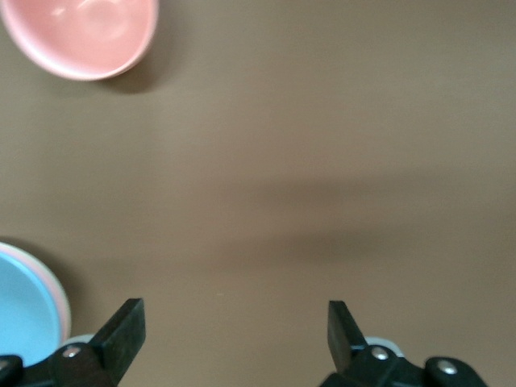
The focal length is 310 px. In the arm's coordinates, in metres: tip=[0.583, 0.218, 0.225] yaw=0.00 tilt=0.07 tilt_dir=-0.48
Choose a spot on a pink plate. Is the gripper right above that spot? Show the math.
Pink plate: at (79, 39)
Spot straight below the gripper: (237, 216)
Error right in the picture ≈ -0.164 m
Error up in the picture ≈ 0.200 m
Picture right, in the arm's axes = (cos(yaw), sin(yaw)) = (cos(0.00), sin(0.00)) = (1.000, 0.000)
Picture up, in the arm's axes = (-sin(yaw), cos(yaw)) = (0.000, 1.000)
Move = error right × picture right + error up × picture up = -0.164 × (1.000, 0.000) + 0.200 × (0.000, 1.000) = (-0.164, 0.200) m
Goal = tip + move = (0.583, 0.218) + (-0.164, 0.200) = (0.419, 0.418) m
Distance to move = √((-0.164)² + 0.200²) = 0.259 m
Lined up (within 0.02 m)? 0.259 ≥ 0.02, so no
